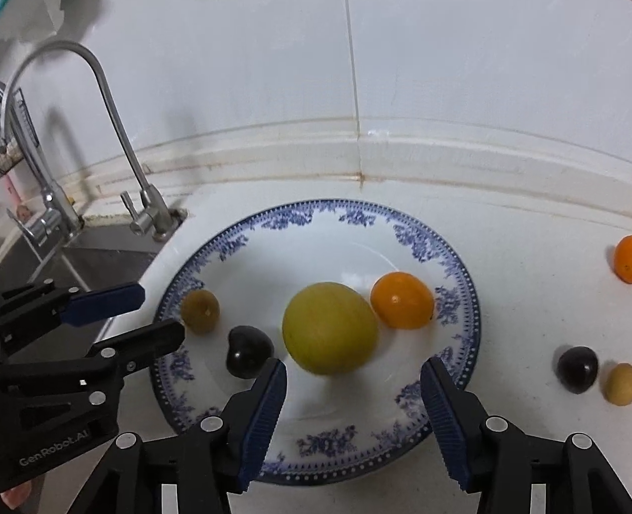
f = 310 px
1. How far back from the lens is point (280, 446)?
13 cm
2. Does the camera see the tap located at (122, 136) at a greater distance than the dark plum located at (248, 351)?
Yes
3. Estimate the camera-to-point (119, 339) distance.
11 cm
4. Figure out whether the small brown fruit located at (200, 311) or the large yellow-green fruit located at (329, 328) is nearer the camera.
The large yellow-green fruit
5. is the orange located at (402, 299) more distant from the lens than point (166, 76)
No
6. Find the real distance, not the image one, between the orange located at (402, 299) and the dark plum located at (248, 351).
9 cm
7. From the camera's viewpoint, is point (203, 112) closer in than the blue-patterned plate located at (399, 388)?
No
